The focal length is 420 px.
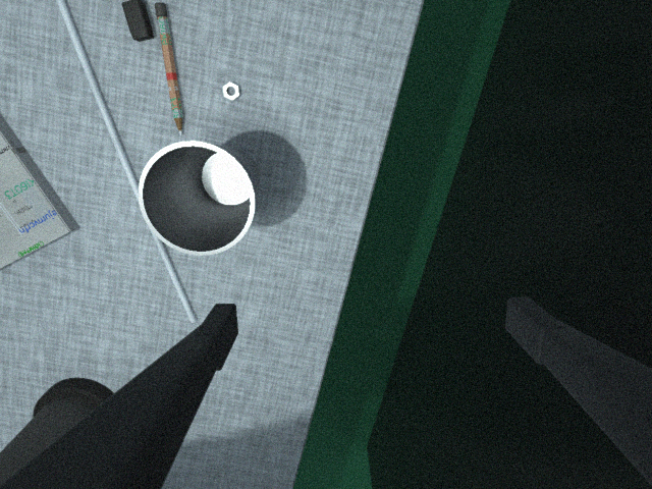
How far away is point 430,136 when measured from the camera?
1.095m

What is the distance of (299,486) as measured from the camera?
1436 mm

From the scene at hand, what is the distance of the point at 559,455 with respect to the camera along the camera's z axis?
1.706 ft

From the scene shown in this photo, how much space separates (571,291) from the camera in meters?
0.566

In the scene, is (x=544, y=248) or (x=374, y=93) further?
(x=544, y=248)

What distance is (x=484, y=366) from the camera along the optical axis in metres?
0.749

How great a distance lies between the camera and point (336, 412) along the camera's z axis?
1.347 meters

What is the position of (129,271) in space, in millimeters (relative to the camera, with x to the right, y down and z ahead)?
(-197, 27, 423)

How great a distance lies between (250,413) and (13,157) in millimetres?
343

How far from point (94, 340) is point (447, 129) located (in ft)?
3.088

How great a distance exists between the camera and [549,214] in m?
0.653

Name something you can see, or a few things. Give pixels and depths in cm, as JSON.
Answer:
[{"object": "pencil", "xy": [169, 63], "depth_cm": 35.9}, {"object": "cup", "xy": [199, 196], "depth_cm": 37.8}, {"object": "nut", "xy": [226, 91], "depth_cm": 36.8}, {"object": "plug", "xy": [138, 19], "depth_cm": 34.3}]

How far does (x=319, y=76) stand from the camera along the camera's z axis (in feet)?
1.214

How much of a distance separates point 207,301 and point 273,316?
69 mm

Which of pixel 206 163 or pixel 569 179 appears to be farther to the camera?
pixel 569 179

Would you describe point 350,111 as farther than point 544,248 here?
No

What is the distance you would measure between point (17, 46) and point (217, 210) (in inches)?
8.55

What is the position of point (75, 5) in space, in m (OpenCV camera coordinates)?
(-0.209, -0.200, 0.353)
